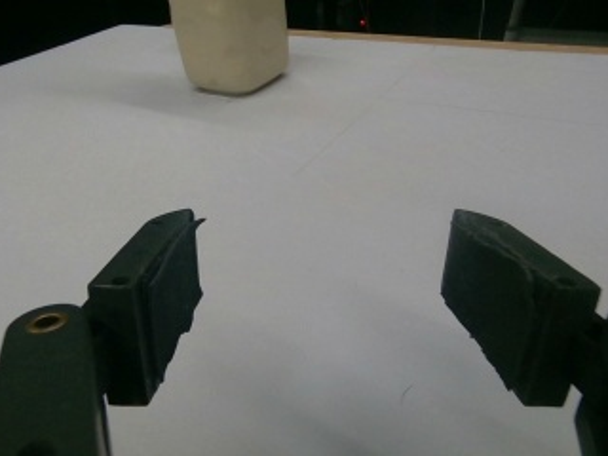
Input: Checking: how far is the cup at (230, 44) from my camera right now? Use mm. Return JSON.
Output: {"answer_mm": 327}
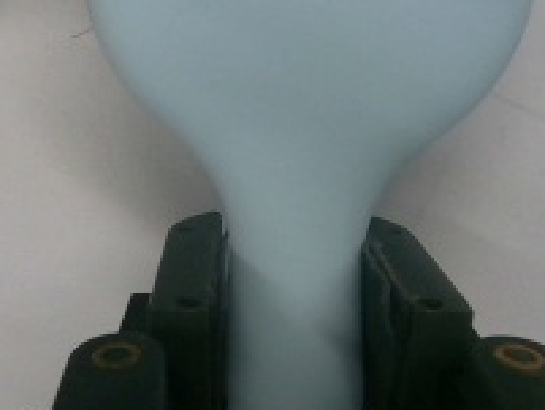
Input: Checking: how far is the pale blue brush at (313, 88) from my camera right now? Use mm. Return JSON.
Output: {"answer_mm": 86}
